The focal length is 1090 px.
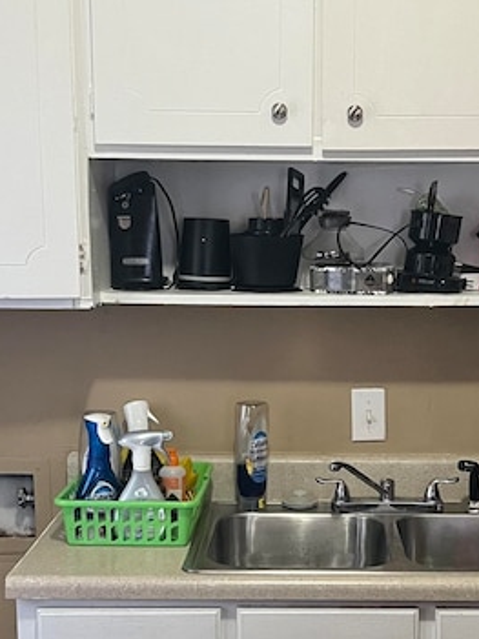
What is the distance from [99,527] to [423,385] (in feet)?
2.77

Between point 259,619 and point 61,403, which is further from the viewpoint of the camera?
point 61,403

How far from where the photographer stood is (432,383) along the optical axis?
2588 mm

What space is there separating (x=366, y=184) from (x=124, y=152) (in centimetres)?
59

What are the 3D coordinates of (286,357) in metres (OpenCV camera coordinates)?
(0.11, 0.09, 2.61)

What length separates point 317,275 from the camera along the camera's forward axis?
94.3 inches

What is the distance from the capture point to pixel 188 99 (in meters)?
2.24

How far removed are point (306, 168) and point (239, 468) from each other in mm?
713

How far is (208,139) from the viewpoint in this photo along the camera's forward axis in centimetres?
225

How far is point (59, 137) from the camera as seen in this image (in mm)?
2257

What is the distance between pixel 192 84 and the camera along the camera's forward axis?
224cm

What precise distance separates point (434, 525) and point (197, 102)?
1.08 metres

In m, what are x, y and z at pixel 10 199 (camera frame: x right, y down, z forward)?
(-0.47, -0.24, 2.27)

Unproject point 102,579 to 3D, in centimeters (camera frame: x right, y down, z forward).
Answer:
(-26, 50, 206)

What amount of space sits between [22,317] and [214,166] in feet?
1.91

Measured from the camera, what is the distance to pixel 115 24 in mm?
2237

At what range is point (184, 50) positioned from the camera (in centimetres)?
223

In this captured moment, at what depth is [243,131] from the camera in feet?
7.38

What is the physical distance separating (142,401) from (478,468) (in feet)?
2.64

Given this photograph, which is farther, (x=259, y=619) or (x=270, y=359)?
(x=270, y=359)
